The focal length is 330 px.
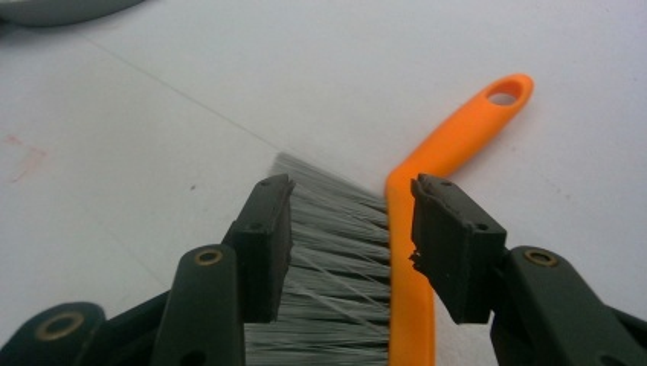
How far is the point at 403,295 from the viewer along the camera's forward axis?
12.8 cm

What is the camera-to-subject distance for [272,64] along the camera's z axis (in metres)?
0.241

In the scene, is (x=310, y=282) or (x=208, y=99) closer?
(x=310, y=282)

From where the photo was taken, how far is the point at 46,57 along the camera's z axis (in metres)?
0.270

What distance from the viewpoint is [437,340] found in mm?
137

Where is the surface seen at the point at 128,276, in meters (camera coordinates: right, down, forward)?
(-0.095, 0.046, 0.161)

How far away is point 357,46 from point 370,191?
126 mm

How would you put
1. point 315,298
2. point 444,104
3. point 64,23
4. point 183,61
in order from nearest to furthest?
point 315,298, point 444,104, point 183,61, point 64,23

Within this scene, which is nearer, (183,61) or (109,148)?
(109,148)

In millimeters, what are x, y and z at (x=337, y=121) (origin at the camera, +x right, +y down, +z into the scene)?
(9, -38, 206)

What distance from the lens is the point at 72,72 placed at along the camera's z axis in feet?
0.839

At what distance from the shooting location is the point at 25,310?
6.13 inches

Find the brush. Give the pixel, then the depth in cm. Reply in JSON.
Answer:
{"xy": [412, 292], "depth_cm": 12.6}

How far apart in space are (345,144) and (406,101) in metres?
0.051

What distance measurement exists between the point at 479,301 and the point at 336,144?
5.31 inches

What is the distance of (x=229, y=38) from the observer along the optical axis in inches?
10.35

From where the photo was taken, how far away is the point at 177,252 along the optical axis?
16.6 centimetres

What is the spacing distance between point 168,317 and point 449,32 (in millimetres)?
262
